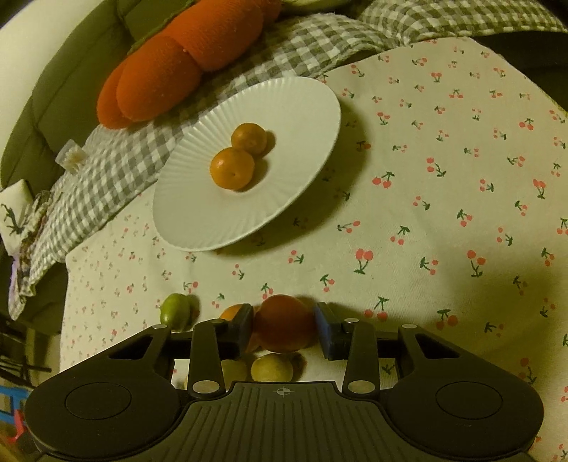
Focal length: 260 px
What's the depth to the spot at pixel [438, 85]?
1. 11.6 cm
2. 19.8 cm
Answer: 2
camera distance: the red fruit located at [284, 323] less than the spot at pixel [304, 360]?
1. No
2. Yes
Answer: 2
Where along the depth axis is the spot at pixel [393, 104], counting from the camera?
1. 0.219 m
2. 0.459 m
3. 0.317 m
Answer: 1
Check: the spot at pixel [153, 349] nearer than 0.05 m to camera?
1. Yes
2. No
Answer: 2
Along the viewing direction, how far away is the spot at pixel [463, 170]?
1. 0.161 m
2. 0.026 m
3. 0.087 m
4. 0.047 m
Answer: 1
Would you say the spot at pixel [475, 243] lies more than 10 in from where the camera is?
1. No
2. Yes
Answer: 1
